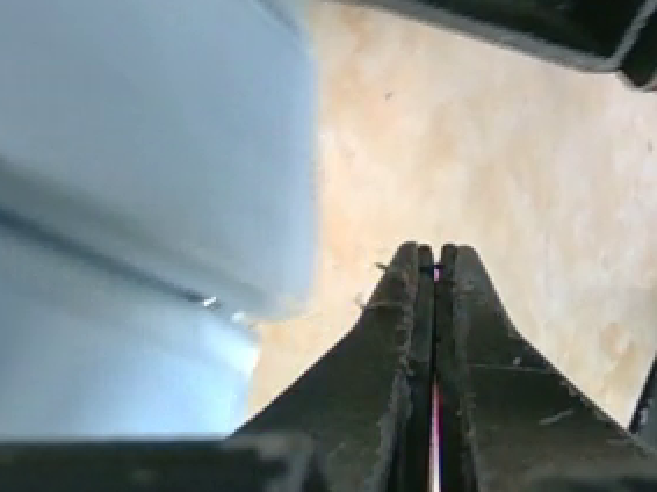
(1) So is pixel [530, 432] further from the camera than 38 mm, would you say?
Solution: yes
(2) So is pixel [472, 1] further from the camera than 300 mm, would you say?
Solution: no
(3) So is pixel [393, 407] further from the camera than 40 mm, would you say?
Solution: yes
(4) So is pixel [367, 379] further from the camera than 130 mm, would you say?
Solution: no
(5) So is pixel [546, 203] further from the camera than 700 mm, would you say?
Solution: no
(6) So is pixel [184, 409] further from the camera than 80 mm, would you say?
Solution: yes
